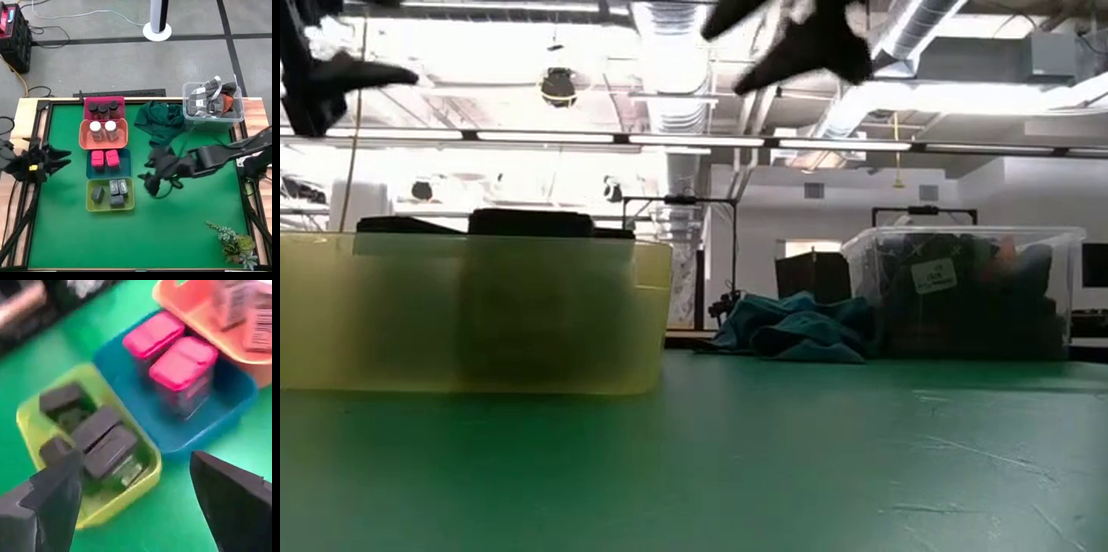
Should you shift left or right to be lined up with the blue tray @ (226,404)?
Right.
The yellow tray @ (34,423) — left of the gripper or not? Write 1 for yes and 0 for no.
1
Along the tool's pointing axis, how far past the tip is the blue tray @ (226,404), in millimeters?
Approximately 217 mm.
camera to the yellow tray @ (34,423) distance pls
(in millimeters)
Approximately 359 mm.
